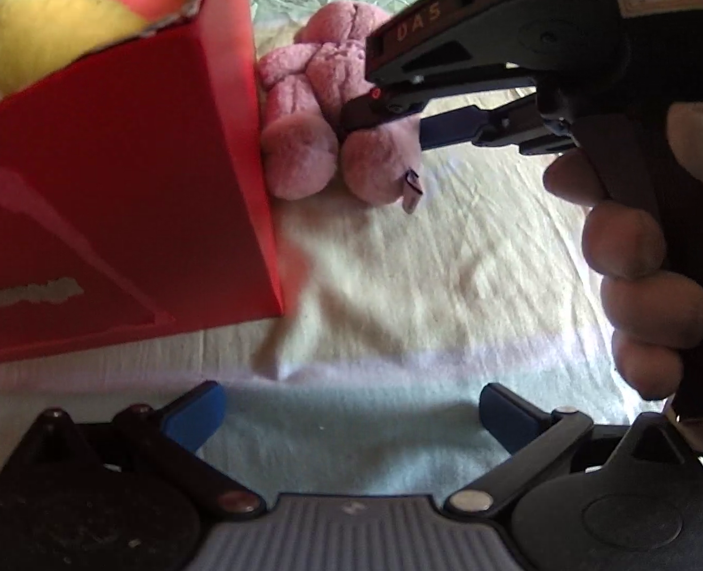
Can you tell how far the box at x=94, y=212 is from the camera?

9 cm.

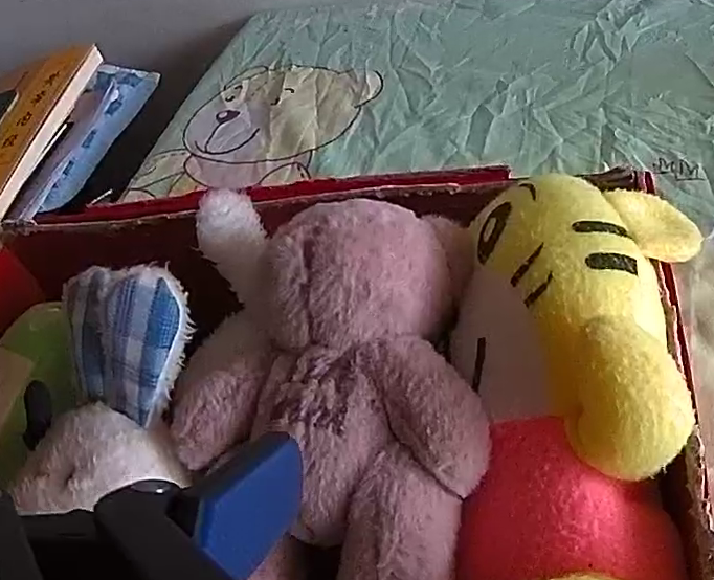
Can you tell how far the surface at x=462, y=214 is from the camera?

29 cm.

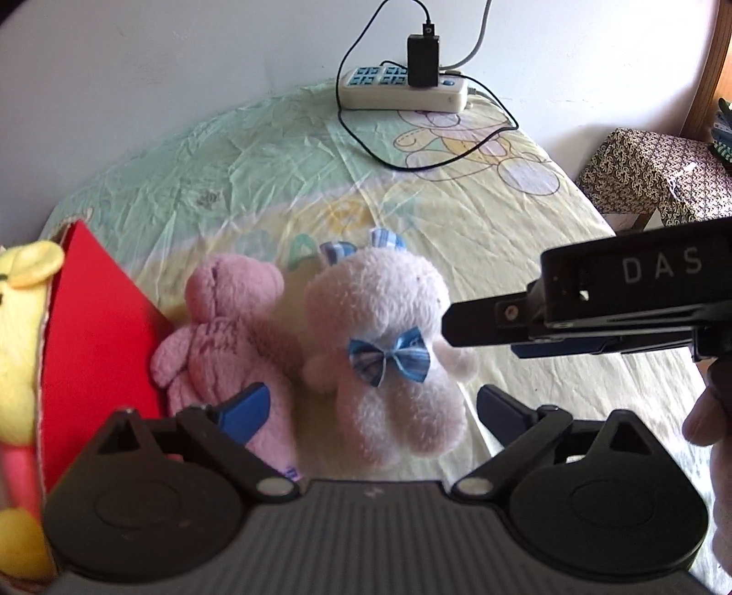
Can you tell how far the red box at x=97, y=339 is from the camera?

13 cm.

